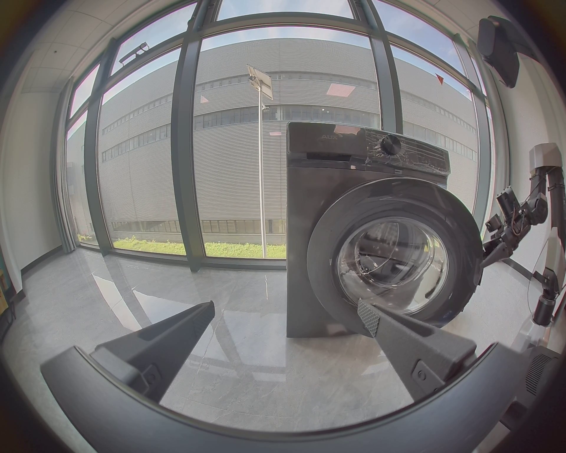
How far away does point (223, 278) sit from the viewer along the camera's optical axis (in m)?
1.065

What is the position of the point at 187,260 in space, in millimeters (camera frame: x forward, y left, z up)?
(1189, 831, -300)

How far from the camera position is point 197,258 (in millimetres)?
1126

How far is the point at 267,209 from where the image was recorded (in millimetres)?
1099

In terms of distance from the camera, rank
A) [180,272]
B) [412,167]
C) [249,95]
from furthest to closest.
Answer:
1. [180,272]
2. [249,95]
3. [412,167]

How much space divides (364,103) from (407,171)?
879 mm

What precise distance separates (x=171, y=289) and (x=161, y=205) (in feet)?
2.322

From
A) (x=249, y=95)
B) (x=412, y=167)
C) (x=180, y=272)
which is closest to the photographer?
(x=412, y=167)

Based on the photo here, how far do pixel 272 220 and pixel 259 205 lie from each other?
0.474 ft

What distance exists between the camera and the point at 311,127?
35.4cm

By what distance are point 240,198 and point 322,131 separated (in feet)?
2.735

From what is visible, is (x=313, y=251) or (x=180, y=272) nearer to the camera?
(x=313, y=251)

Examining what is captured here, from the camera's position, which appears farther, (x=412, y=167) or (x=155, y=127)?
(x=155, y=127)

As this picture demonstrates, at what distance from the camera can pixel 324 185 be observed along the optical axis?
1.304 ft

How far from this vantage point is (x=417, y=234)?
17.27 inches

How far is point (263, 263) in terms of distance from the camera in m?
1.188

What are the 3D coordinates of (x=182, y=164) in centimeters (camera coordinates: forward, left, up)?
(90.3, 69.3, 42.9)

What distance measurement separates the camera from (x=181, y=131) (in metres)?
0.830

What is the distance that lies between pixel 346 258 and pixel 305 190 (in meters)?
0.239

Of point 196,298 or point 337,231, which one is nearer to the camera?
point 337,231

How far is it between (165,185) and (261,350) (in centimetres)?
133.2

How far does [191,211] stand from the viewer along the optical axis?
1051mm

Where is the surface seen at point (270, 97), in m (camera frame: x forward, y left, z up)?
(0.845, 0.084, 0.870)
